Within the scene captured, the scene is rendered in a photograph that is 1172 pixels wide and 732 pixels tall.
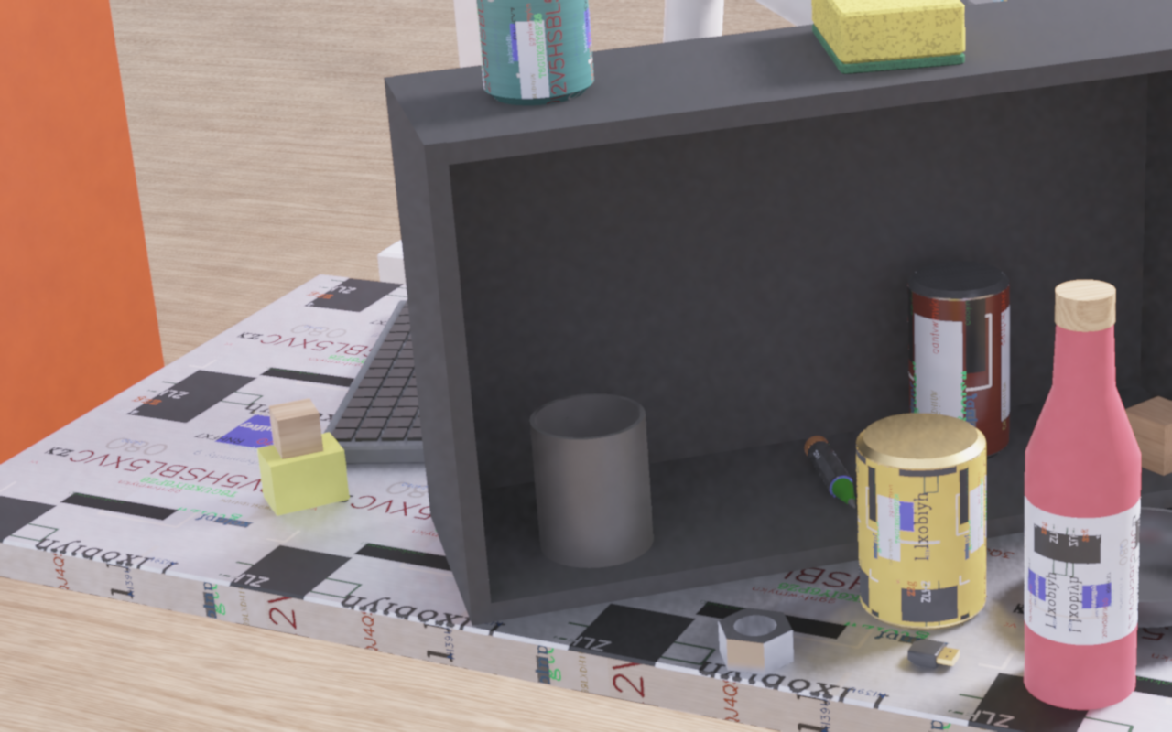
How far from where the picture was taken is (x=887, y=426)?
1294 mm

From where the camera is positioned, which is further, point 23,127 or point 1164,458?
point 23,127

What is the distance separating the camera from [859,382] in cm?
151.8

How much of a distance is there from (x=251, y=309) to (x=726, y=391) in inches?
90.84

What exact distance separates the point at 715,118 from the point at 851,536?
0.960 feet

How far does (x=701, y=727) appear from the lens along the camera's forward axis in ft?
7.792

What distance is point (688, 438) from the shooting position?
150.4 cm

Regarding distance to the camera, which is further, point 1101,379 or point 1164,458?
point 1164,458

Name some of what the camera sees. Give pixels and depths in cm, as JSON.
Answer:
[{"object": "can", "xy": [960, 346], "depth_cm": 143.5}, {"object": "cube", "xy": [296, 428], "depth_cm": 149.0}]

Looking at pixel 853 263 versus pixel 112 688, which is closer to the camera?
pixel 853 263

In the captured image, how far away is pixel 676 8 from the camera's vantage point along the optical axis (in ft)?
5.234

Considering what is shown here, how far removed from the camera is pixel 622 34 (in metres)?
5.354

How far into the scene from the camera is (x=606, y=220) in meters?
1.436

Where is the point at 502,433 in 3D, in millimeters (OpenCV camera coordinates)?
(-56, 45, 1472)

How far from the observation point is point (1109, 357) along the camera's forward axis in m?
1.142

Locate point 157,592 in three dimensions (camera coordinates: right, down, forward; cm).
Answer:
(-27.9, 14.8, 144.1)

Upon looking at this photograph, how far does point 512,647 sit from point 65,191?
5.806ft

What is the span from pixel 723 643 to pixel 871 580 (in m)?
0.098
